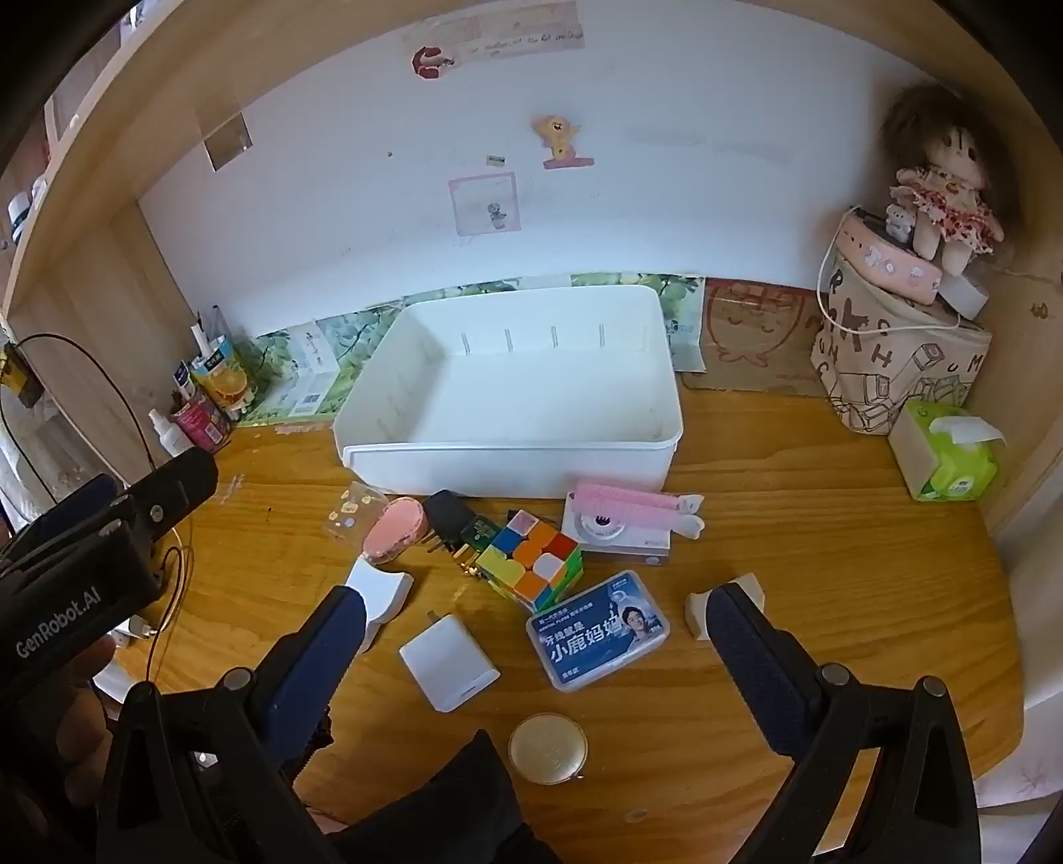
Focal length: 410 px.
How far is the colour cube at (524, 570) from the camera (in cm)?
29.3
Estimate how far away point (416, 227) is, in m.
0.40
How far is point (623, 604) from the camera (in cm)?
27.5
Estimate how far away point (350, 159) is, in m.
0.32
